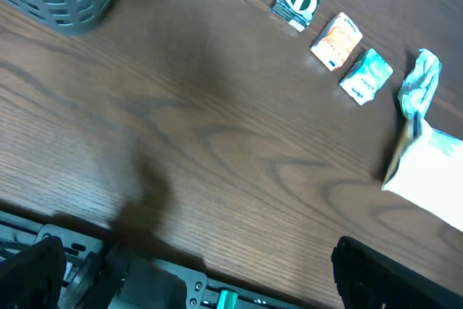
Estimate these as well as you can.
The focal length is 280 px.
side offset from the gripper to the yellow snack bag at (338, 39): right by 9 inches
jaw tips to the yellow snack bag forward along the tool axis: 15 inches
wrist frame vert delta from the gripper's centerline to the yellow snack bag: up by 2 inches
